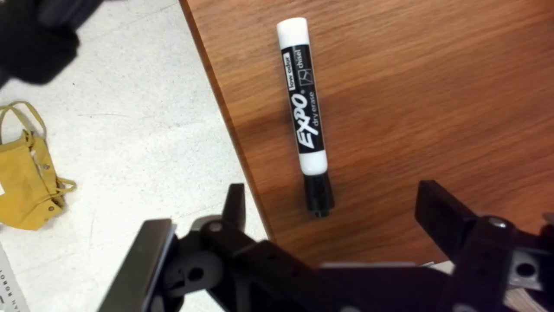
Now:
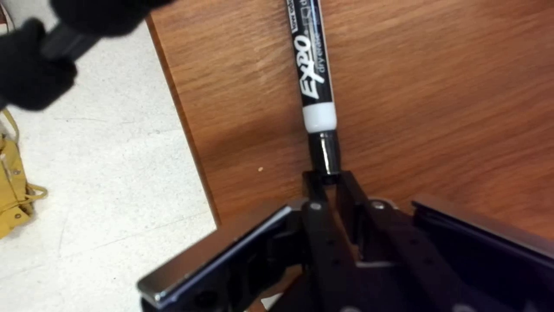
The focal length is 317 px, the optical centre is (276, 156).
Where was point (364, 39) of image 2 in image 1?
[402, 74]
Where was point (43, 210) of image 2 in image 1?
[73, 203]
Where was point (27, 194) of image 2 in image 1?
[57, 187]
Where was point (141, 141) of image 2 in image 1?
[162, 134]
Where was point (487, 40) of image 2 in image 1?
[516, 73]
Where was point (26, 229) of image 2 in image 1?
[58, 220]
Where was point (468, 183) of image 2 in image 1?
[496, 200]
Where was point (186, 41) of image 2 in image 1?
[241, 79]
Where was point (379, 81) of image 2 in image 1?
[416, 112]
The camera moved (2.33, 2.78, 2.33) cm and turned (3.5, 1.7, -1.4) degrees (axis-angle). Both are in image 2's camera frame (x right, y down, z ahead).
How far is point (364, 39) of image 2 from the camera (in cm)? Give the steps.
Match in image 1: (402, 74)
Lens distortion: small
Corrected for the turn = (402, 74) rotated by (-3.5, -1.7, 1.4) degrees = (391, 98)
Disparity in y = 98 - 39 = 59 px
Pixels from centre = 98 - 156 = -58 px
Depth = (focal length × move down - pixels from centre × move ahead) / disparity = (317 × 2.78 - (-58) × 2.33) / 59 = (881.26 - (-135.14)) / 59 = 1016.4 / 59 = 17.2 cm
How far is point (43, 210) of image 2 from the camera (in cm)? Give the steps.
Match in image 1: (73, 203)
Lens distortion: small
Corrected for the turn = (73, 203) rotated by (-3.5, -1.7, 1.4) degrees = (56, 219)
Disparity in x = 56 - 43 = 13 px
Pixels from centre = 56 - 276 = -220 px
Depth = (focal length × move right - pixels from centre × move ahead) / disparity = (317 × 2.33 - (-220) × 2.33) / 13 = (738.61 - (-512.6)) / 13 = 1251.21 / 13 = 96.2 cm
